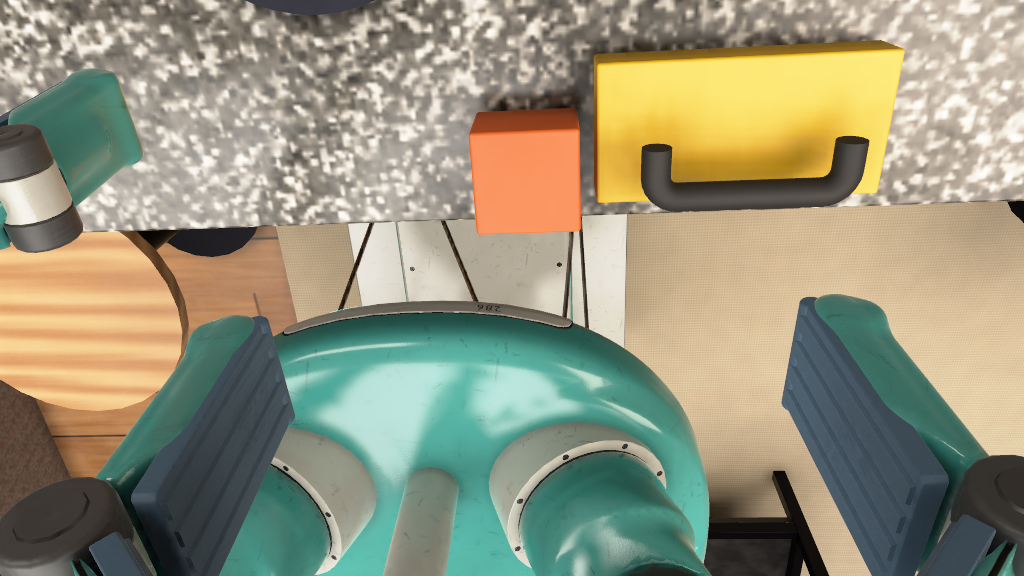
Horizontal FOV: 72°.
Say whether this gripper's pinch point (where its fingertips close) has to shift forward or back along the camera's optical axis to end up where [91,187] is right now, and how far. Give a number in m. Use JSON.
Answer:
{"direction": "forward", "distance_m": 0.047}

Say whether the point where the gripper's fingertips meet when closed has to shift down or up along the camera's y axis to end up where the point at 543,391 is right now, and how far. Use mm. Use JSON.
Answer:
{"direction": "down", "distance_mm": 78}

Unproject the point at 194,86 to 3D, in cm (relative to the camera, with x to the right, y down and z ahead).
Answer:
(-19.0, -12.1, 42.4)

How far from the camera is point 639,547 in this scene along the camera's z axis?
54.7 cm

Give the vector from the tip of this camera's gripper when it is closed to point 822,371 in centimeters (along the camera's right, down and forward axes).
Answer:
(4.8, 0.1, -1.7)

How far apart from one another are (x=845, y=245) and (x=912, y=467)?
4.803 ft

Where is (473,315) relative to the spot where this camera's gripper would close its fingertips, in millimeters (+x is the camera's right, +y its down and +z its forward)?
(-39, 12, 505)

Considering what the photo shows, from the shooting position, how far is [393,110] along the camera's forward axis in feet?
1.395

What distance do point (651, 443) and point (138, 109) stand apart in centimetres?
48.0

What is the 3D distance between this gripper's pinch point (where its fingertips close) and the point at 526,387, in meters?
0.493

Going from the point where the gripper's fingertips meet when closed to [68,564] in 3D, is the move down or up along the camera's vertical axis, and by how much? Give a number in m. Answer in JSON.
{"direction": "down", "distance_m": 0.021}

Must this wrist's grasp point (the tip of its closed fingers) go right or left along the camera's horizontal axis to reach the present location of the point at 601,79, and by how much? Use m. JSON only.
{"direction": "right", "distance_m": 0.044}

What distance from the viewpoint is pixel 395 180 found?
44.6cm

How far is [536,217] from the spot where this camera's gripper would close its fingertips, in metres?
0.271

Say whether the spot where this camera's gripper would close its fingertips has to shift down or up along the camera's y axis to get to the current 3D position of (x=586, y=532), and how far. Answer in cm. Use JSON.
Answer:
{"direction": "down", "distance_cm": 18.1}

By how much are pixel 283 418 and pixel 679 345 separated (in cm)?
146.8

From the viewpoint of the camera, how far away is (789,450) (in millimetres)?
1664

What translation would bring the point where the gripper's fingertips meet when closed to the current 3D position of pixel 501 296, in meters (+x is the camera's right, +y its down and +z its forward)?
(-0.022, 0.002, 1.121)

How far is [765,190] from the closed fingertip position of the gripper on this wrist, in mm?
279

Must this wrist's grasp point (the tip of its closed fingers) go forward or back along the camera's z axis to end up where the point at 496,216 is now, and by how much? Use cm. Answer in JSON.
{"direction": "forward", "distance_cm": 26.7}
